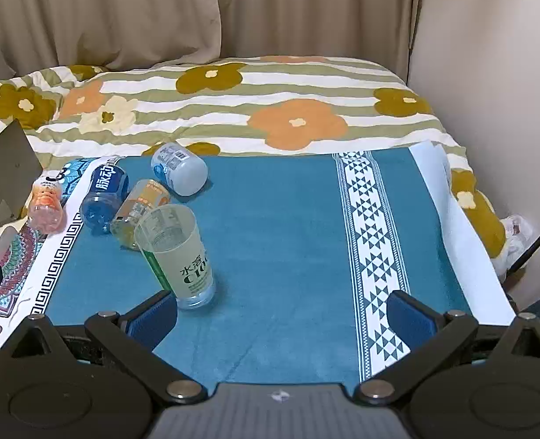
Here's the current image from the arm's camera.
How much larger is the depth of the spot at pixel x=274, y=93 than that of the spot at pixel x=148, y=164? approx. 20.3 in
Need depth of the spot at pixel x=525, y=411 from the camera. approx. 1.5 in
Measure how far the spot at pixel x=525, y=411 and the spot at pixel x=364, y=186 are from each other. approx. 18.2 in
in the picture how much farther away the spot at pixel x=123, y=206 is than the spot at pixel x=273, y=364 approx. 3.3 in
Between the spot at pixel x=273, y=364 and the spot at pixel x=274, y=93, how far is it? approx. 37.0 in
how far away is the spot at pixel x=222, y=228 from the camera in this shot approx. 17.1 in
